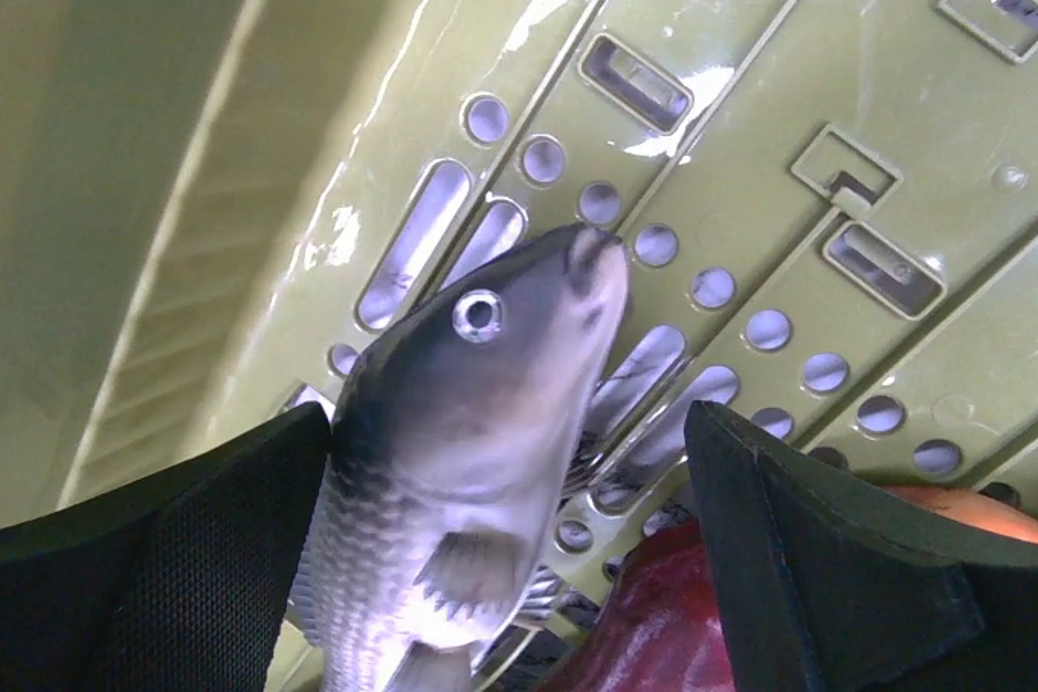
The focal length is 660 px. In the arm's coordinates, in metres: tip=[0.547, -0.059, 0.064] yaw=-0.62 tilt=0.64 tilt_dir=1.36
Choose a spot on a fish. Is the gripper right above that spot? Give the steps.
Fish: at (472, 382)
Spot straight below the gripper: (506, 415)
Gap right in the image ≈ 0.001 m
Gap up in the image ≈ 0.016 m
Image right, in the arm's axes = (cos(yaw), sin(yaw)) = (cos(-0.62), sin(-0.62)) = (0.814, -0.581)
Image up, in the arm's axes = (-sin(yaw), cos(yaw)) = (0.581, 0.814)
Move = gap right · image right + gap up · image up = 0.001 · (0.814, -0.581) + 0.016 · (0.581, 0.814) = (0.010, 0.012) m
Target = tip + move = (0.547, -0.059) + (0.010, 0.012) = (0.557, -0.047) m
Distance to move = √(0.010² + 0.012²) = 0.016 m
Lined up (within 0.02 m)? 0.016 < 0.02, so yes
